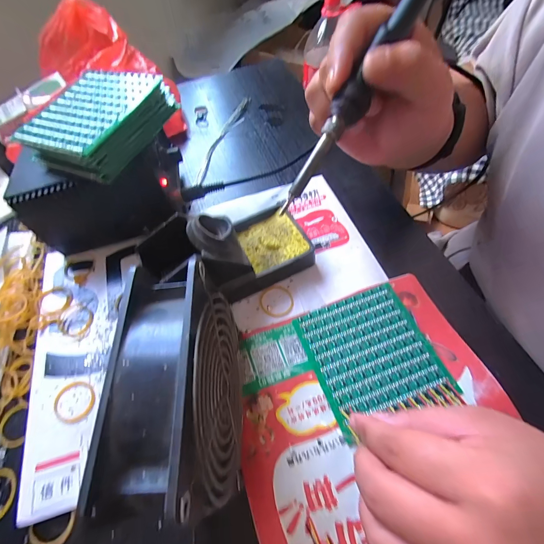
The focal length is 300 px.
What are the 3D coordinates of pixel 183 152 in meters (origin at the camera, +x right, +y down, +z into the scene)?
(-0.124, -0.167, 0.411)

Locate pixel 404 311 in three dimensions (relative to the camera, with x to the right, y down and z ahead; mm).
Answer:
(113, 33, 259)

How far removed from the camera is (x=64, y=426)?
0.732 feet

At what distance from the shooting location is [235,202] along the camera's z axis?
0.351m

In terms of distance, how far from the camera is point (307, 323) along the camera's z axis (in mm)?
259

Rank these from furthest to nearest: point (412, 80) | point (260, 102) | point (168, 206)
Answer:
point (260, 102), point (168, 206), point (412, 80)

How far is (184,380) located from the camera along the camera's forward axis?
0.427 ft

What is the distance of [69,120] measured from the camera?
0.238 meters

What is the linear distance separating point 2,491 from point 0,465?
18mm

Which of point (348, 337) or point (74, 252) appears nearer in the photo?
point (348, 337)

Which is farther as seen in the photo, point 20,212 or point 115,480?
point 20,212

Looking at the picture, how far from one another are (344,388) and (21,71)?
625 millimetres

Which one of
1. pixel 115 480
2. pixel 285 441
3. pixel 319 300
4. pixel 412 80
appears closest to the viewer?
pixel 115 480

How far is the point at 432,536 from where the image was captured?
13.5 cm

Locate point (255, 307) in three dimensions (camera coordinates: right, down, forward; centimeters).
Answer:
(-1.6, 3.3, 28.0)

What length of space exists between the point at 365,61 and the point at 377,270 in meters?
0.173

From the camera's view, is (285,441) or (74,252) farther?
(74,252)

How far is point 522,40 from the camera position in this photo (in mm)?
261

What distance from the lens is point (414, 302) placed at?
0.887ft

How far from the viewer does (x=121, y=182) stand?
269 millimetres

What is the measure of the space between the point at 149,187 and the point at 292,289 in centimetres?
17.0

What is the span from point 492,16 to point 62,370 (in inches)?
26.58

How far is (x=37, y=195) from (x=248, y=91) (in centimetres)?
36.2
